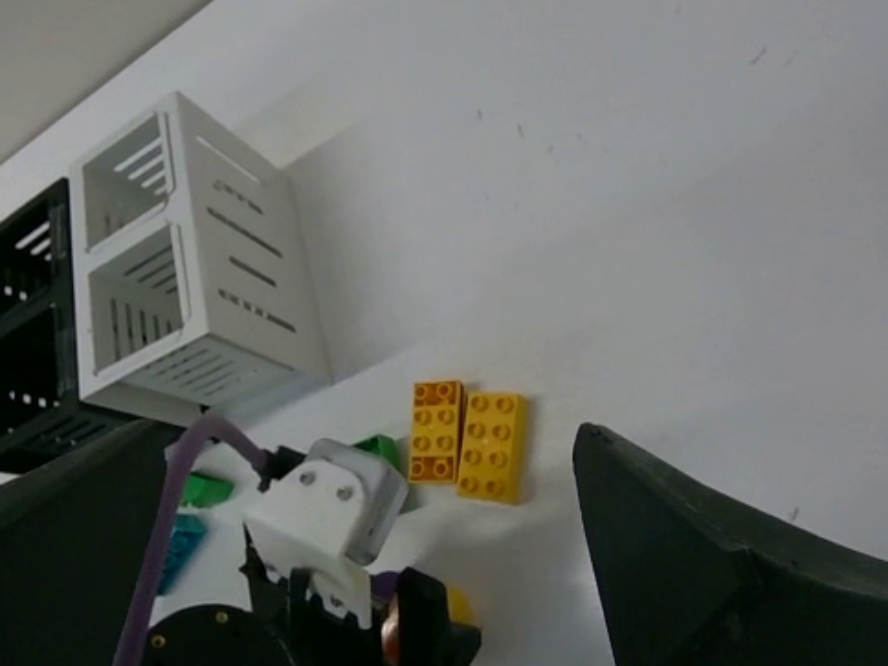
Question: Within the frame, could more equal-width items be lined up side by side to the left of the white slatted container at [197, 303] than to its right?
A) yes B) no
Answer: B

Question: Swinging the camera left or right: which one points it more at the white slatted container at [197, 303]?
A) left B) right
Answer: A

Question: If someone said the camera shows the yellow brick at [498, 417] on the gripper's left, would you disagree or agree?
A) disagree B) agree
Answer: A

